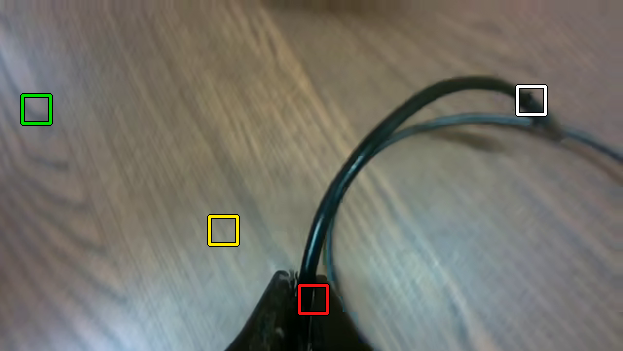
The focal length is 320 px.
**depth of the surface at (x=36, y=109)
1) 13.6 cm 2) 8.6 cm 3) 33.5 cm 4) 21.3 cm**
4

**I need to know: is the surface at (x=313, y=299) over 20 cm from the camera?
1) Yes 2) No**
2

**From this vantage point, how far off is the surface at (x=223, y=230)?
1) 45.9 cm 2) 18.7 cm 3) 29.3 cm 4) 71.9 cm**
2

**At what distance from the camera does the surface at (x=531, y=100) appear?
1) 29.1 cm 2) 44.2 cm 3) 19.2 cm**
3

